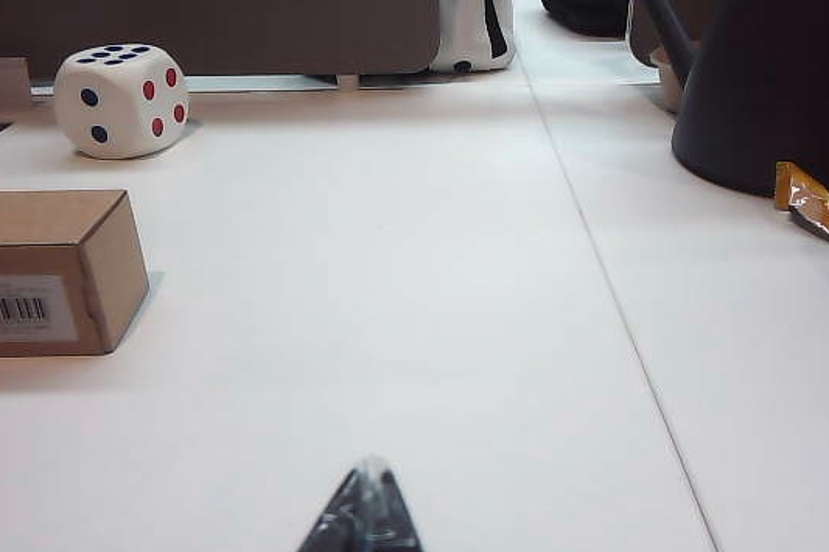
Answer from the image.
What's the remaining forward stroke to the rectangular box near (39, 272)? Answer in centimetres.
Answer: The rectangular box near (39, 272) is 21.6 cm ahead.
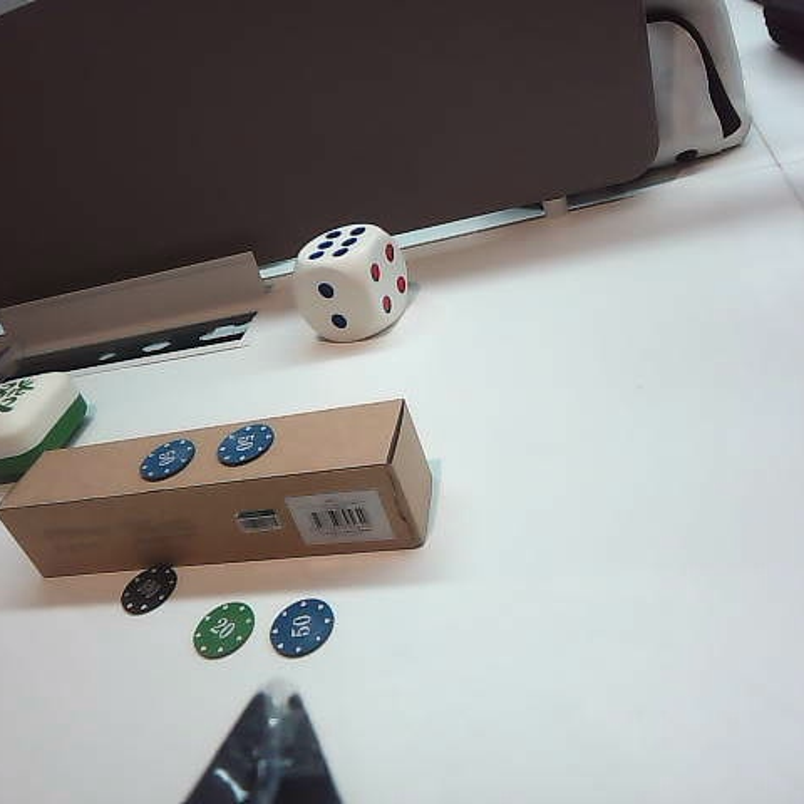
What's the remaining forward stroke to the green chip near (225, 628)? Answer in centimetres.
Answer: The green chip near (225, 628) is 25.6 cm ahead.
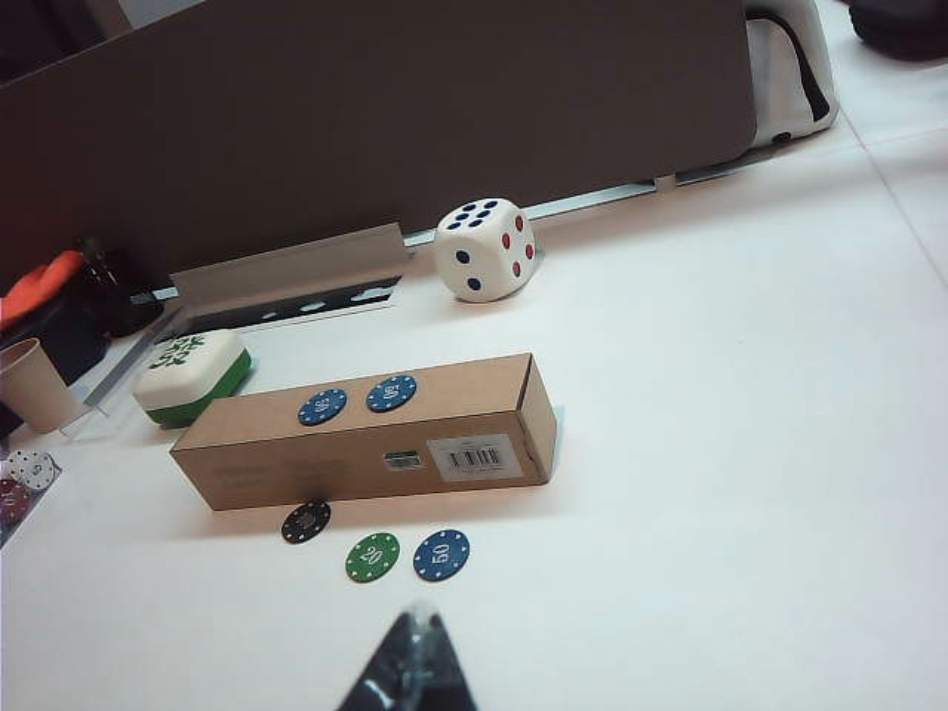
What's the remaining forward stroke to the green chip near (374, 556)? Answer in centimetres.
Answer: The green chip near (374, 556) is 25.7 cm ahead.
